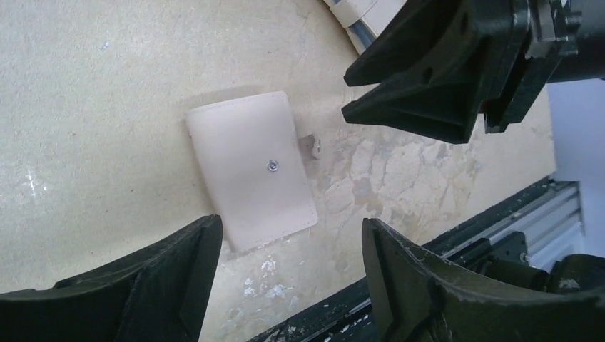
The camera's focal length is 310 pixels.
Question: Measure the straight-line distance from point (115, 278) to point (210, 53). Report lengths in cm. Reply in plain English.
Answer: Point (115, 278) and point (210, 53) sit about 20.0 cm from each other.

Question: Who is nearer to the camera, point (494, 21) or point (210, 53)? Reply in plain English.
Answer: Comparing how far point (494, 21) and point (210, 53) are from the camera, the nearer is point (494, 21).

Question: For point (401, 172) and point (128, 35), which is farther from the camera? Reply in plain English.
Answer: Of point (401, 172) and point (128, 35), the one sitting further away is point (401, 172).

Question: Using depth, how far is point (128, 35) from point (494, 21) (cm)? Reply in plain English.
Answer: distance from point (128, 35) to point (494, 21) is roughly 21.6 cm

Question: Which is nearer to us in this shot, point (115, 278) or point (143, 136)? Reply in plain English.
Answer: For point (115, 278) versus point (143, 136), closer to the camera is point (115, 278).

Question: Camera-to-point (422, 159) range (cm)? Reply in plain English.
Answer: From where the picture was taken, point (422, 159) is about 34.8 cm away.

